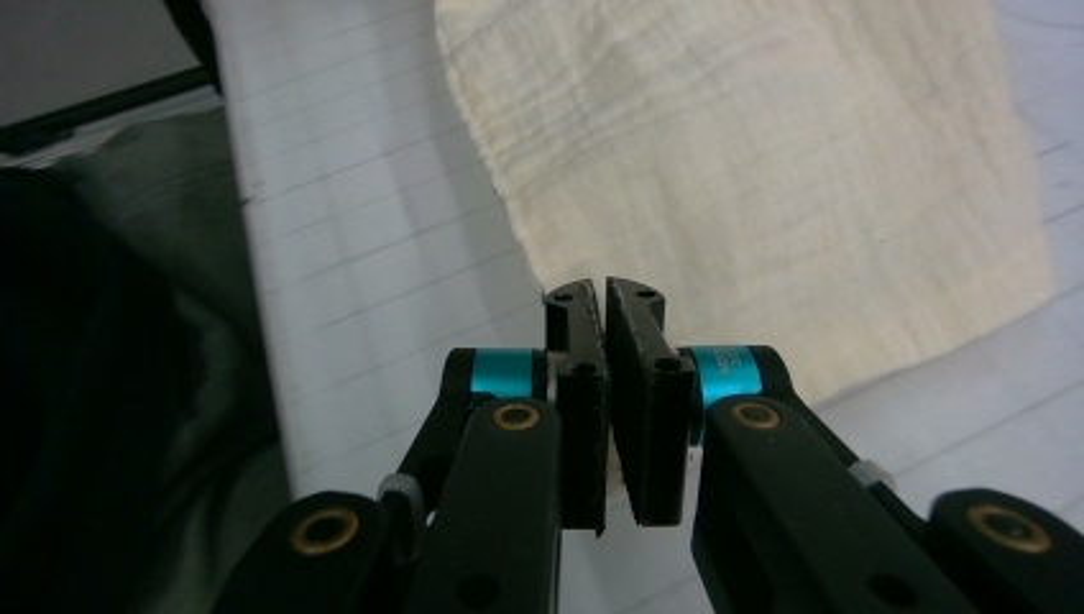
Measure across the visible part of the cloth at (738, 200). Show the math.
Actual size ~ 15.3 cm
Opposite edges: (504, 200), (1036, 200)
Apparent size = 1036 - 504 = 532 px
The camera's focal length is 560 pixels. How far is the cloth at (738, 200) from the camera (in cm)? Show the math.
Distance from the camera = focal length * actual size / apparent size = 560 * 15.3 / 532 = 16.1 cm
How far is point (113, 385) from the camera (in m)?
0.226
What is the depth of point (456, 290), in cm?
16.2
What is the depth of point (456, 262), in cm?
16.6
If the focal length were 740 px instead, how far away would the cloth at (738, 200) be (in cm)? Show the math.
Distance from the camera = focal length * actual size / apparent size = 740 * 15.3 / 532 = 21.3 cm
